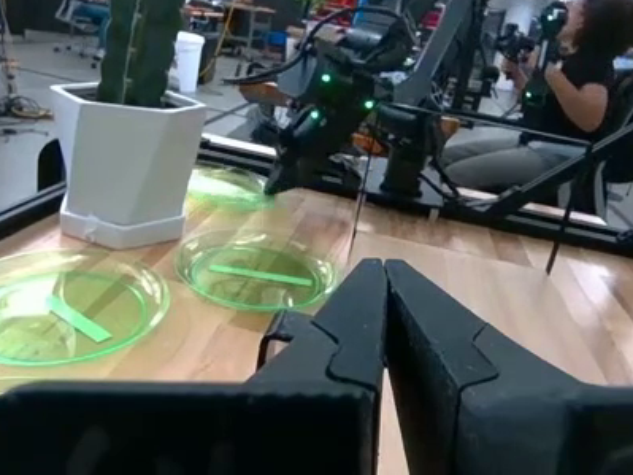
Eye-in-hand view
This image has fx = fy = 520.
Prompt: In this gripper-camera shot, is the green plate @ (49, 307) positioned within 200 mm of the fingertips, measured point to point? Yes or no?
Response: no

Prompt: What should the robot do to move the green plate @ (49, 307) to where the white potted cactus @ (127, 124) is? Give the distances along the camera's left/right, up/down and forward/back. In millimeters, please. Roughly is fine.
Response: right by 34 mm / up by 152 mm / forward by 66 mm

